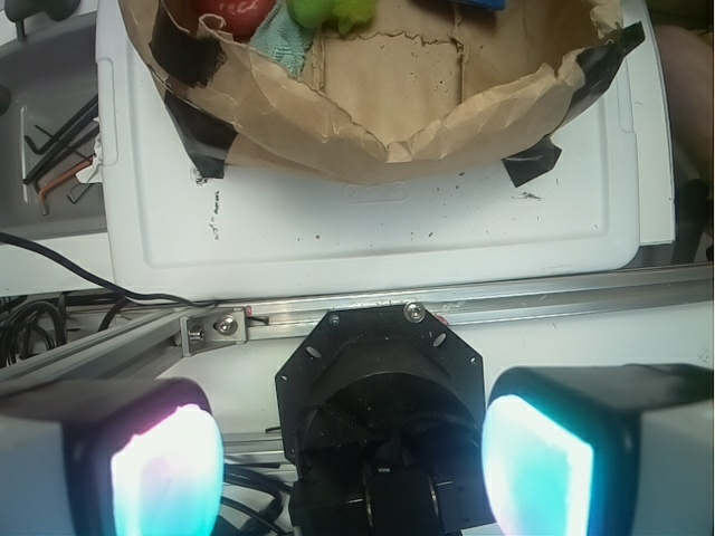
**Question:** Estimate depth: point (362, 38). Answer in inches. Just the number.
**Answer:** 11.0

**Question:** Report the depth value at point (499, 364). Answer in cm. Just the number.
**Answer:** 29.9

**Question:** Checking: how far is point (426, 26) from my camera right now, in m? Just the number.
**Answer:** 0.278

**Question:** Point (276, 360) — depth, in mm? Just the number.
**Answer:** 310

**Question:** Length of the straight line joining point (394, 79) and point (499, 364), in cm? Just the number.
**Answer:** 24.2

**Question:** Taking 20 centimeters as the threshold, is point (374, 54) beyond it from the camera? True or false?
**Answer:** true

